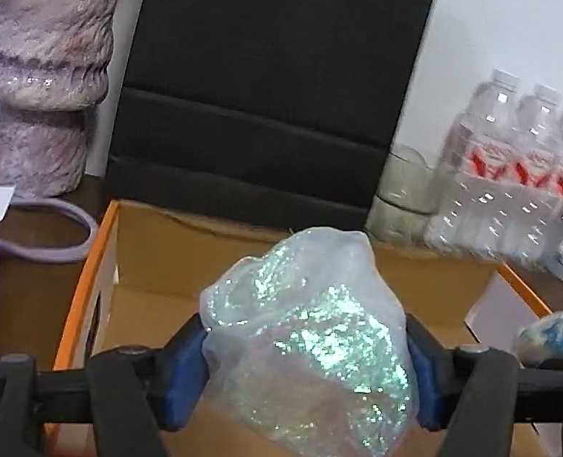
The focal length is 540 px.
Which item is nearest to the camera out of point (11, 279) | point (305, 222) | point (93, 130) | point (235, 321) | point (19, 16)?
point (235, 321)

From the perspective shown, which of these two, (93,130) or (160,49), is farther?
(93,130)

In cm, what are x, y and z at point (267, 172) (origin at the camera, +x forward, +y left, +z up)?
(49.1, 1.3, 5.1)

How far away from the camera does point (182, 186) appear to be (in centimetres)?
48.7

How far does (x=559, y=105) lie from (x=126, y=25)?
0.519 m

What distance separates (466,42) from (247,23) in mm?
270

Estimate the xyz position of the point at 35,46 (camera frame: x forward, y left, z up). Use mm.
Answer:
(413, 215, 154)

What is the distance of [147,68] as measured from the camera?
44.2cm

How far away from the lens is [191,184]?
0.488m

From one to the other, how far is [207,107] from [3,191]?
0.681ft

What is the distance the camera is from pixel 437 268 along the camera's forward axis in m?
0.439

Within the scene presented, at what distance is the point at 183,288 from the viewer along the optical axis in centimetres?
40.6

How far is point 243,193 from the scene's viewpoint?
49.5cm

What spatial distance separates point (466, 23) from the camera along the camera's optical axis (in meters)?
0.550

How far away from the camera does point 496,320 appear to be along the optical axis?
1.396 feet

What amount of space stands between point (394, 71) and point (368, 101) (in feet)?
0.118

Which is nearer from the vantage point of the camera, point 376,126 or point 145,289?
point 145,289

